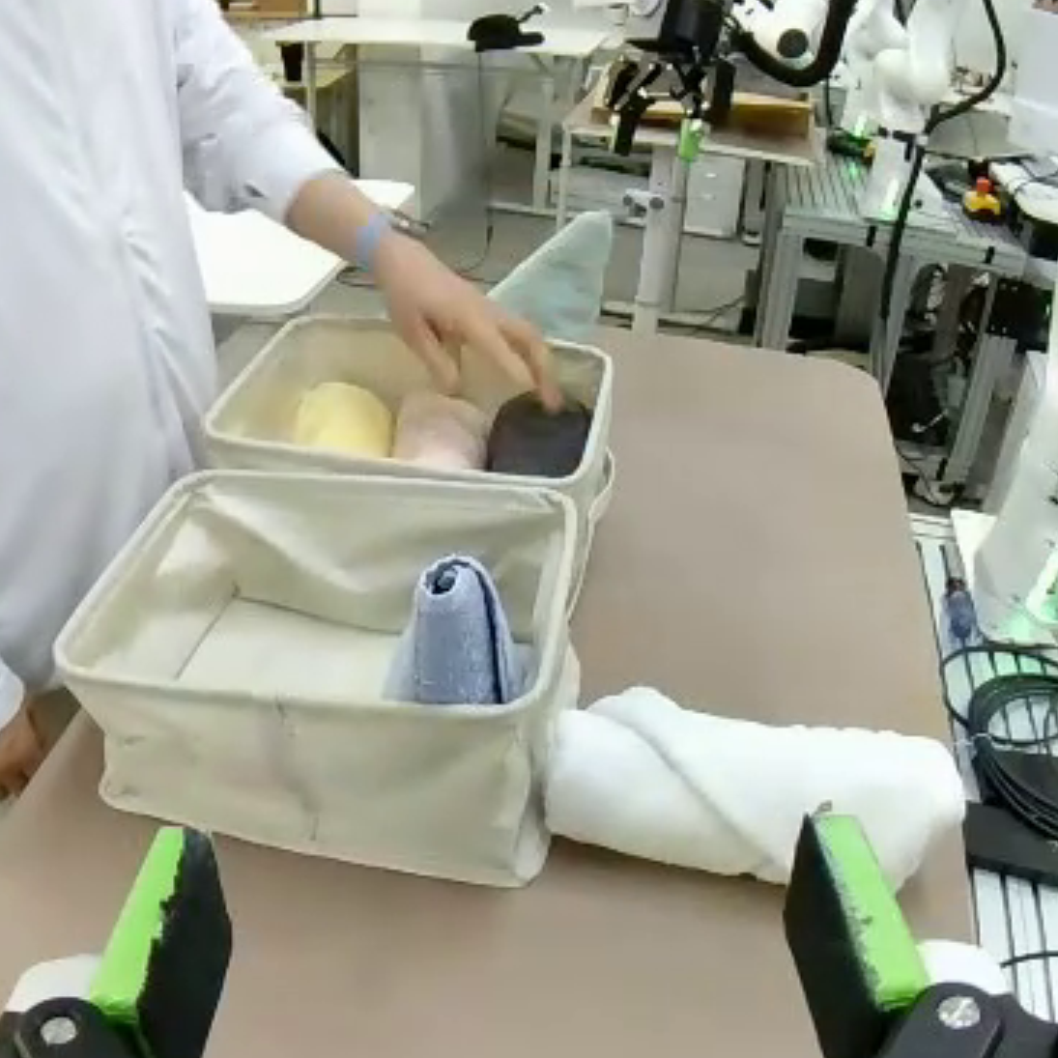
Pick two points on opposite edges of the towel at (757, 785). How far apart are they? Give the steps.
Physical size: about 8.7 cm
Opposite edges: (741, 874), (768, 726)
Size in pixels = sqrt((768 - 741)^2 + (874 - 726)^2) = 150 px
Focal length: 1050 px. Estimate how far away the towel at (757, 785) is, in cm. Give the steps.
Distance = focal length * physical size / size in pixels = 1050 * 8.7 / 150 = 60.9 cm
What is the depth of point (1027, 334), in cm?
228.2
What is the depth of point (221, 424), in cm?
76.9
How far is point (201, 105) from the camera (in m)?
0.815
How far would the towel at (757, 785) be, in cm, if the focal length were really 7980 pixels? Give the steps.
Distance = focal length * physical size / size in pixels = 7980 * 8.7 / 150 = 462.8 cm
